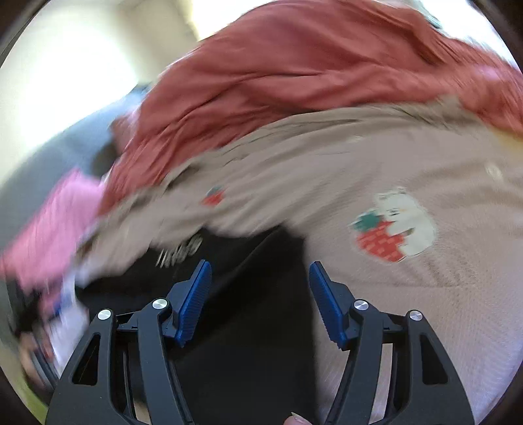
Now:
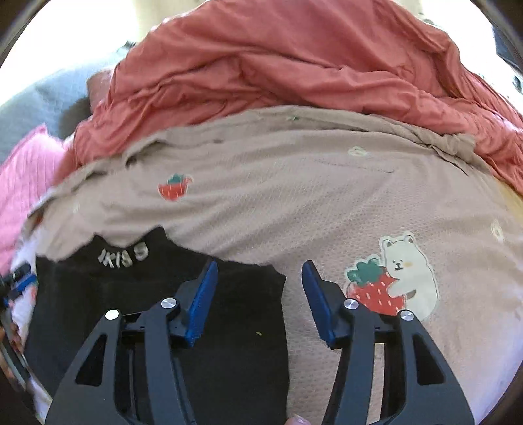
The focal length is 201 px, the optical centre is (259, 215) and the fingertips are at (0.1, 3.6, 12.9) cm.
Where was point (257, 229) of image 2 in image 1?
[282, 210]
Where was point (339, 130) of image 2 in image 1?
[336, 125]
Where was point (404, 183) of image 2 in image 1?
[398, 156]
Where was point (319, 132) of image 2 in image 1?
[320, 131]
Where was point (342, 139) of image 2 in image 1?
[340, 132]
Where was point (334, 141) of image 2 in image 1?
[334, 135]
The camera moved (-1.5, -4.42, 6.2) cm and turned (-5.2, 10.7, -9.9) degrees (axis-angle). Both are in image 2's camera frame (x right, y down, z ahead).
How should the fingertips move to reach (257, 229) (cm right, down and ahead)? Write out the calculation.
Same point in image 1: (282, 210)
Lens distortion: small
Without the rotation = (282, 210) rotated by (5.2, -10.7, 9.9) degrees = (247, 193)
Shift in y = 193 − 229 = -36 px
Pixels from centre = 193 − 215 = -22 px
Depth = (focal length × move down − pixels from centre × move ahead) ÷ shift = (201 × (-4.42) − (-22) × 6.2) ÷ (-36) = (-888.42 − (-136.4)) ÷ (-36) = -752.02 ÷ (-36) = 20.9 cm
Right of the camera = (x − centre x) × depth ÷ focal length = (257 − 259) × 20.9 ÷ 201 = -0.2 cm
Down from the camera = (y − centre y) × depth ÷ focal length = (229 − 215) × 20.9 ÷ 201 = 1.5 cm
From the fingertips = (right, down, depth) − fingertips = (-0.2, 1.5, 20.9) − (0.1, 3.6, 12.9) = (-0.3, -2.1, 8.0) cm
Between the fingers? no
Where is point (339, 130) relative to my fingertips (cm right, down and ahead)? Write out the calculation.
Same point in image 1: (336, 125)
Lens distortion: too large to triangulate
Depth by eye ≈ 28.6 cm
Right of the camera ≈ 12.9 cm
Down from the camera ≈ -13.7 cm
From the fingertips = (right, down, depth) − fingertips = (12.9, -13.7, 28.6) − (0.1, 3.6, 12.9) = (12.8, -17.3, 15.7) cm
Between the fingers? no
